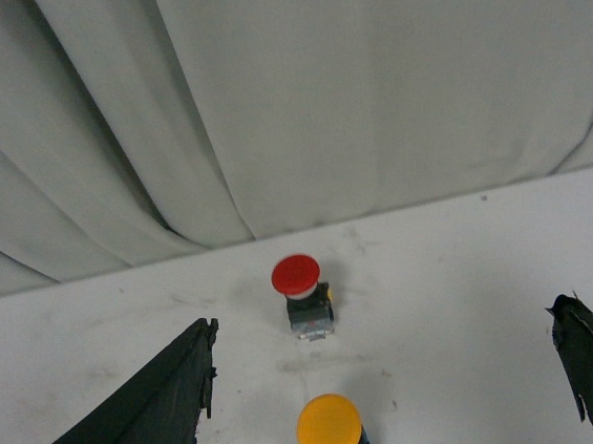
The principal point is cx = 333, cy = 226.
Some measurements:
What is the 3D position of the red-capped button relative to the camera, given as x, y, z in m with axes x forward, y left, z up?
(0.320, 0.029, -0.036)
